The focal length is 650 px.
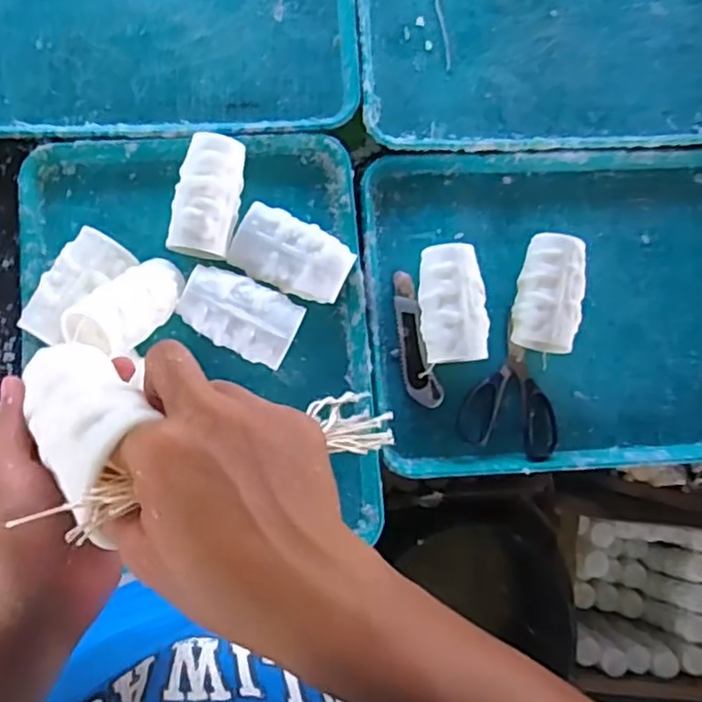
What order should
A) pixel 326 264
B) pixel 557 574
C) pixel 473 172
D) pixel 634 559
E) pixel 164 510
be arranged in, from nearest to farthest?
pixel 164 510
pixel 326 264
pixel 473 172
pixel 557 574
pixel 634 559

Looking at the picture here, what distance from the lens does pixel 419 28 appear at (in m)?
0.72

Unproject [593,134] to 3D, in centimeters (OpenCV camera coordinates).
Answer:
(27.4, -24.7, 74.4)

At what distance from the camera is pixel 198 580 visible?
26.3 centimetres

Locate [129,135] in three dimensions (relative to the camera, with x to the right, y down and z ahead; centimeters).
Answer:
(-23.2, -22.6, 65.7)

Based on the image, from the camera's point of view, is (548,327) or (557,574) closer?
(548,327)

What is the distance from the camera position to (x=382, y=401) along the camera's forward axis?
2.235 feet

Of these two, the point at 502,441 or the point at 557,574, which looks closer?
the point at 502,441

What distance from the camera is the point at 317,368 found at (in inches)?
26.89

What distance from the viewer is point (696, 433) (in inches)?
28.99

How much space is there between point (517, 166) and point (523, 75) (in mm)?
112

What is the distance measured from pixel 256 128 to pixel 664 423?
54.2cm

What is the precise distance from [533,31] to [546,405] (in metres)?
0.42

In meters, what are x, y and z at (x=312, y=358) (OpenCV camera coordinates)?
(-0.042, 0.006, 0.681)

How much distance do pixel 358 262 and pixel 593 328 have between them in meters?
0.27

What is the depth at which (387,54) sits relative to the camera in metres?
0.71

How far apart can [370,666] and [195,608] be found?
0.07 m

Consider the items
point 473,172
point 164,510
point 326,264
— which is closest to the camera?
point 164,510

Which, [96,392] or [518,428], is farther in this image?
[518,428]

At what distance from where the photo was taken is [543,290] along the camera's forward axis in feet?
2.22

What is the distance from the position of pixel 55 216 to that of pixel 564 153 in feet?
1.81

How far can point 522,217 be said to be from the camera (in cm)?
72.5

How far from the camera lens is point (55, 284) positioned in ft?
1.97
